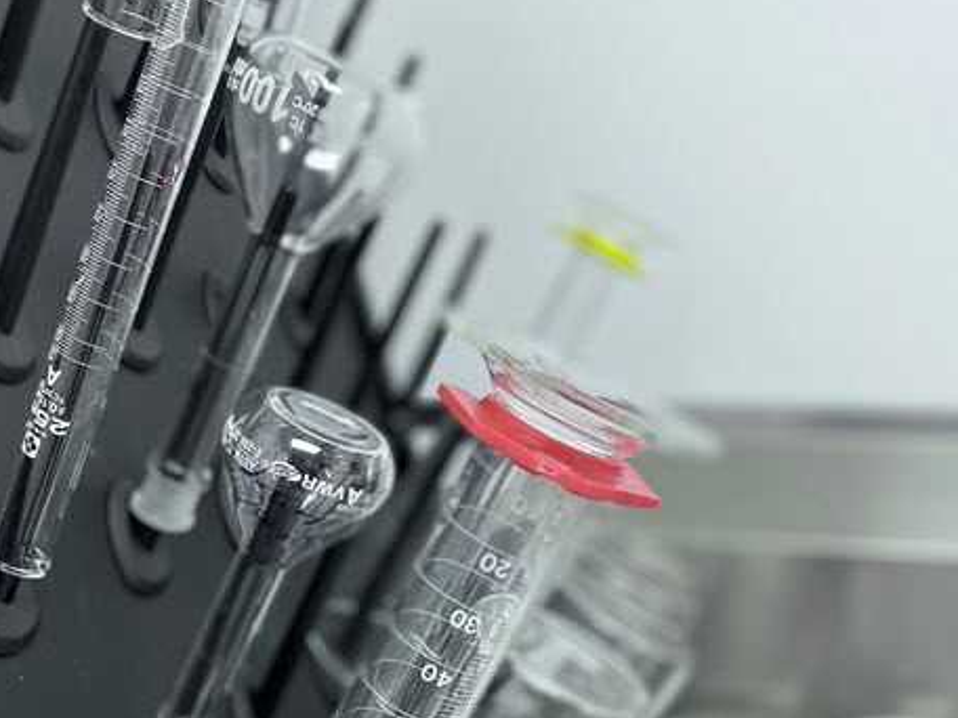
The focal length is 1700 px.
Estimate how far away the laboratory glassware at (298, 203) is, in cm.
67.8
